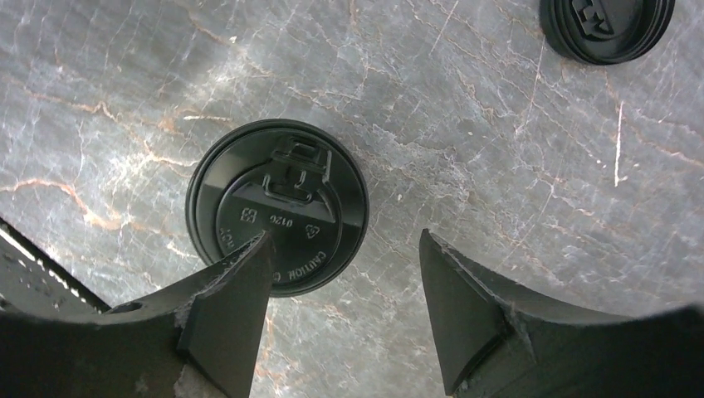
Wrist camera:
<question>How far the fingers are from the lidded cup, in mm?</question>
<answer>40 mm</answer>
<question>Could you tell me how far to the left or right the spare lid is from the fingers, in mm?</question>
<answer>186 mm to the right</answer>
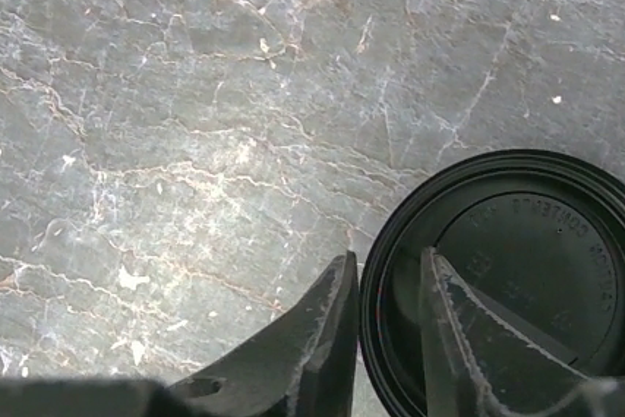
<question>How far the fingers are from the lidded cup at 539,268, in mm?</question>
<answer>58 mm</answer>
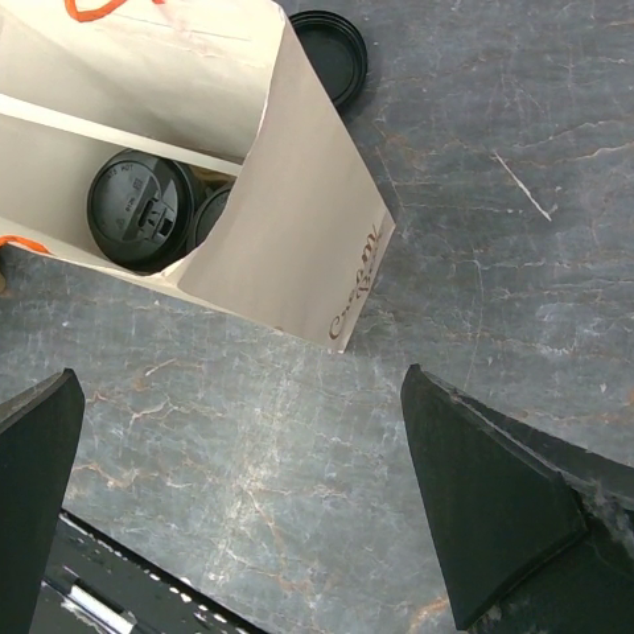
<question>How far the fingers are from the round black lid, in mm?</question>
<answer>421 mm</answer>
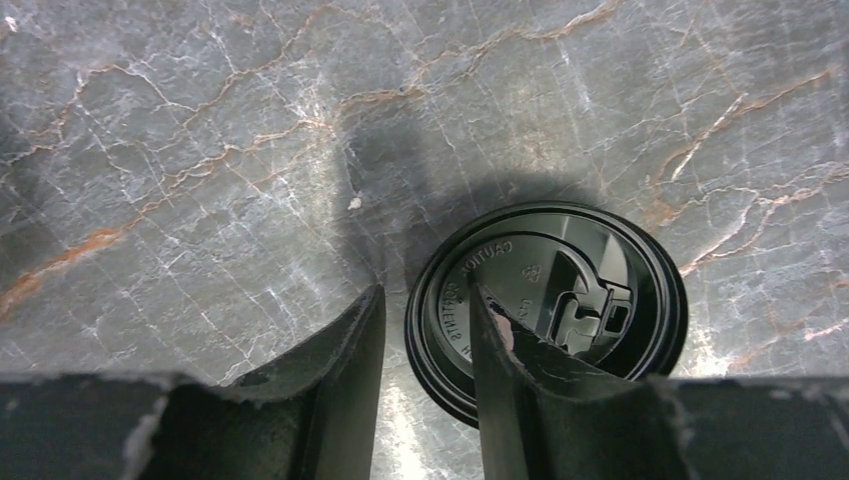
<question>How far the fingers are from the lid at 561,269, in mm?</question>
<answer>48 mm</answer>
